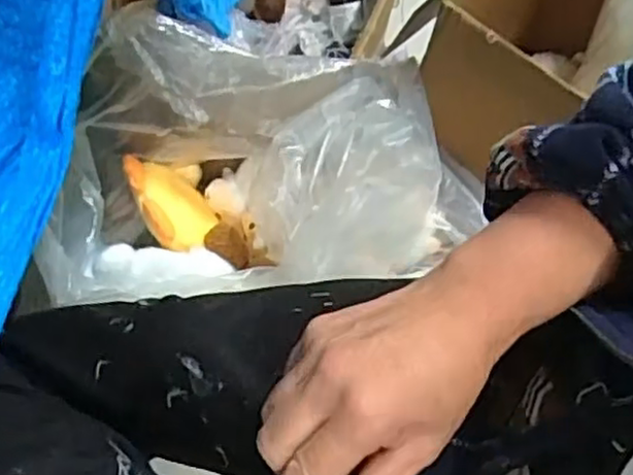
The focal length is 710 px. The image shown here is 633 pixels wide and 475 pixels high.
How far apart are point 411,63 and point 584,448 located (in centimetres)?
52.4

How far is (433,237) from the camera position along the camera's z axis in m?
0.698

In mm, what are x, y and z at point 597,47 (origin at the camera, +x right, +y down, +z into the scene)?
(261, -175, 693)

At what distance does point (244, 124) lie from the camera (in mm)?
656

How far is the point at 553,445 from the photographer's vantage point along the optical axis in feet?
1.003

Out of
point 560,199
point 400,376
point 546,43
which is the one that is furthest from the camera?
point 546,43

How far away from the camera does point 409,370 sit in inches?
11.34

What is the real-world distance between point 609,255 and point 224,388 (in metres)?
0.230

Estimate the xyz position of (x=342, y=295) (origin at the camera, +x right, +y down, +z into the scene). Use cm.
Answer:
(1.7, 3.8, 46.3)

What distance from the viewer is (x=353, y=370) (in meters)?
0.286

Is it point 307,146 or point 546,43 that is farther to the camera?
point 546,43

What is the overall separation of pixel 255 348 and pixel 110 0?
0.531m

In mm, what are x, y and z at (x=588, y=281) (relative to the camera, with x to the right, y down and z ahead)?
(116, 20, 310)

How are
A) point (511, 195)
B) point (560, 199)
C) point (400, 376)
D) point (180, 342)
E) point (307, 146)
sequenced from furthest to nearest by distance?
1. point (307, 146)
2. point (180, 342)
3. point (511, 195)
4. point (560, 199)
5. point (400, 376)

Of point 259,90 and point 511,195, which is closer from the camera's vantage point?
point 511,195

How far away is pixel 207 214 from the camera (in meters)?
0.747

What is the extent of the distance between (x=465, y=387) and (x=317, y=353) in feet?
0.212

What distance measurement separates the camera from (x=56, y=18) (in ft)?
0.714

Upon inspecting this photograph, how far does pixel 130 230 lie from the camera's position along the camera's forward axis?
2.697ft

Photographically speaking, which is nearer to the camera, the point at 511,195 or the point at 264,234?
the point at 511,195

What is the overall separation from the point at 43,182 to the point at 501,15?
0.731 m

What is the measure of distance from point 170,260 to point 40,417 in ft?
0.744

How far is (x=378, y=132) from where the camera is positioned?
0.609 meters
